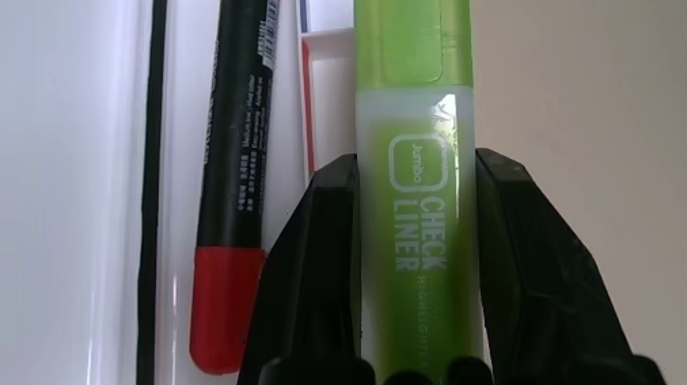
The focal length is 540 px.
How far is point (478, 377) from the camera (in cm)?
6.2
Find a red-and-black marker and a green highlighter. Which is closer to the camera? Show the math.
Red-and-black marker: at (228, 263), depth: about 14.3 cm
Green highlighter: at (412, 12), depth: about 11.2 cm
Depths: 11.2 < 14.3
Closer to the camera: green highlighter
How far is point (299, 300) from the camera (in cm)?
7.8
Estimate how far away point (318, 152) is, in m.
0.166
